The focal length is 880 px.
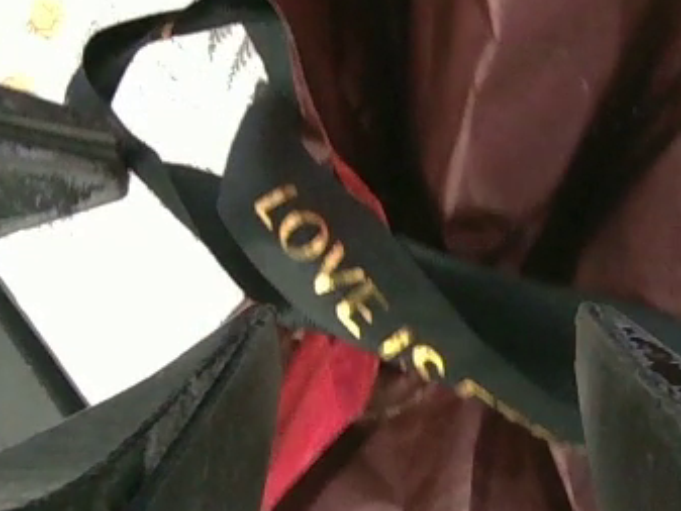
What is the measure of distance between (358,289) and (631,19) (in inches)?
2.76

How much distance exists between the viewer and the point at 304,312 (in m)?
0.17

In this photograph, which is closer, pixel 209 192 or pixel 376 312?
pixel 376 312

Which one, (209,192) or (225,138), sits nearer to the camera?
(209,192)

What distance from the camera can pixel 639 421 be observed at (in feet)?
0.33

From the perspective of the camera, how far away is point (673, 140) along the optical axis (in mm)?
163

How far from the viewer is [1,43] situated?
363 mm

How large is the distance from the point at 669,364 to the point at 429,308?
0.194 feet

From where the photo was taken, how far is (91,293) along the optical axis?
343mm

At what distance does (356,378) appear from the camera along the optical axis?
0.619 feet

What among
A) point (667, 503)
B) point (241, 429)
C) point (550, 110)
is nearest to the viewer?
point (667, 503)

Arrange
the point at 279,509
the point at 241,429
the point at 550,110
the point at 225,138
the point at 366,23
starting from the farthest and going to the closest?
the point at 225,138 > the point at 279,509 > the point at 366,23 > the point at 550,110 > the point at 241,429

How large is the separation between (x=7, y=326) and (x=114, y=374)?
0.204 ft

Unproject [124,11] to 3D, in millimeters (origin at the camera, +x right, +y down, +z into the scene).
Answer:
(-77, -89, 321)

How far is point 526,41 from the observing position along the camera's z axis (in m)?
0.15

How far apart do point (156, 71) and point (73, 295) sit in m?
0.10

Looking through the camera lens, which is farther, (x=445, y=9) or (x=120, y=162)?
(x=120, y=162)

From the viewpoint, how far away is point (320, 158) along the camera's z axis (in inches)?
7.34

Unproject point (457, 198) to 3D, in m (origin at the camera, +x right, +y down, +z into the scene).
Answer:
(0.023, -0.011, 0.166)

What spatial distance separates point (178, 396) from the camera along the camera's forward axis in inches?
4.04

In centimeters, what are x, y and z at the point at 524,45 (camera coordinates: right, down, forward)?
(3.2, -3.7, 14.8)

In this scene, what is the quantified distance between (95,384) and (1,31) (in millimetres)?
147

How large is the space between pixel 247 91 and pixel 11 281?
0.15 m
